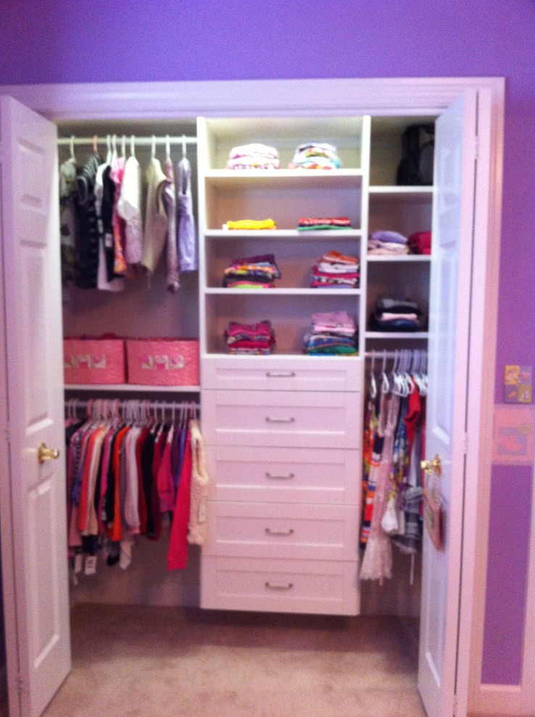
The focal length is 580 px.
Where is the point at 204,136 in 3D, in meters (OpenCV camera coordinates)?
(-0.27, -0.96, 2.52)

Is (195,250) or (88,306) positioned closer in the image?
(195,250)

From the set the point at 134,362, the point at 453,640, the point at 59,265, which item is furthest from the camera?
the point at 134,362

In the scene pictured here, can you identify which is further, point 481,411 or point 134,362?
point 134,362

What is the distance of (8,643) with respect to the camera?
80.3 inches

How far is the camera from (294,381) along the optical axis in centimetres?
259

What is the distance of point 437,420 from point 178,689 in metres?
1.54

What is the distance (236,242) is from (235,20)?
3.56 feet

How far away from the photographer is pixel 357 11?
2054mm

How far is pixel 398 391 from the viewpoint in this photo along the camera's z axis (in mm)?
2607

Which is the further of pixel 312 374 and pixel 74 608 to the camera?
pixel 74 608

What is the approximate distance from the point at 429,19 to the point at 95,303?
79.7 inches

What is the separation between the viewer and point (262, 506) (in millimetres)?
2645

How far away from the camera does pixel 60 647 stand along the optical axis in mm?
2338

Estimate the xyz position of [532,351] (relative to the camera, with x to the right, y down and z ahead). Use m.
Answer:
(0.97, -0.02, 2.14)

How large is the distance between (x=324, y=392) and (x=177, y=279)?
2.71ft

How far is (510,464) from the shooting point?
2.19 metres

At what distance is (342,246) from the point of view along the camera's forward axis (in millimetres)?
2939

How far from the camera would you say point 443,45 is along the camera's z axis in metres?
2.06

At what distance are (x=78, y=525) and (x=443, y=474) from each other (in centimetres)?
166

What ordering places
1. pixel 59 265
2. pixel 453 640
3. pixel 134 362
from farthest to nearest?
pixel 134 362, pixel 59 265, pixel 453 640

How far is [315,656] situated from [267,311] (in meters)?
1.65

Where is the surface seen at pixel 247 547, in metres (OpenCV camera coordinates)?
(-0.09, 0.86, 2.65)
